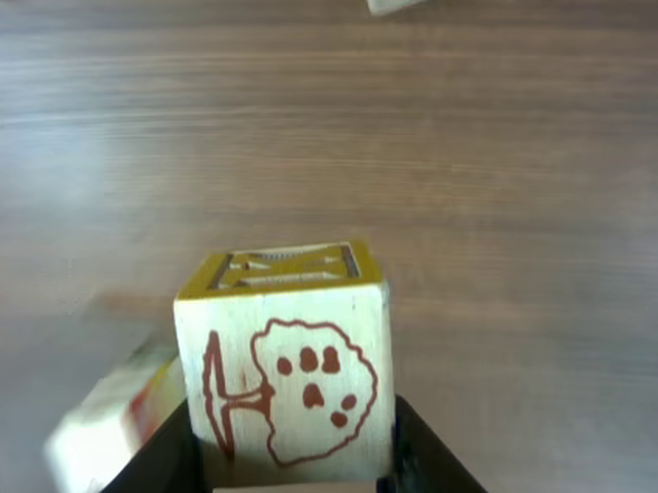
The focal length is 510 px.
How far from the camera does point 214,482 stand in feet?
0.250

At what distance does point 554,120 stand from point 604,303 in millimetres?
101

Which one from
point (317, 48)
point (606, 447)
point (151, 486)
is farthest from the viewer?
point (606, 447)

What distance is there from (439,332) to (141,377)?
0.514 ft

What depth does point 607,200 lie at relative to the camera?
0.880 ft

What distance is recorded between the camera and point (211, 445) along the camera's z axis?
7.5 centimetres

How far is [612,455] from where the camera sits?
29.0 centimetres

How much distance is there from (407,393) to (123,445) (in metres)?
0.157

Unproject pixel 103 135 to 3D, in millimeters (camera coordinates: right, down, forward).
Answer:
(-126, -62, 270)

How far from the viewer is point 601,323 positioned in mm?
278

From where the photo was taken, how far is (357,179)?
26.9 centimetres

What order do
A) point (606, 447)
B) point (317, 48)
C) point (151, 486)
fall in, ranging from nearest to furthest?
1. point (151, 486)
2. point (317, 48)
3. point (606, 447)

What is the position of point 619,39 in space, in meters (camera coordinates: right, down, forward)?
(0.145, -0.104, 0.256)

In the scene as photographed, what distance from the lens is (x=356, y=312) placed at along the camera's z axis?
0.073 meters

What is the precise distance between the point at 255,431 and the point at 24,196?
266mm

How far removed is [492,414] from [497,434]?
12 mm

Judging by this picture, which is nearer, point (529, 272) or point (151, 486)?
point (151, 486)

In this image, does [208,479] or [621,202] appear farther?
[621,202]

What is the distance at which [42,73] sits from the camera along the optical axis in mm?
266

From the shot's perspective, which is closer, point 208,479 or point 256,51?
point 208,479

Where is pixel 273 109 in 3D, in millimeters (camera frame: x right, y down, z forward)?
(-30, -73, 265)

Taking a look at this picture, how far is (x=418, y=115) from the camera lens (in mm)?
264

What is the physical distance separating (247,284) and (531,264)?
0.752 feet
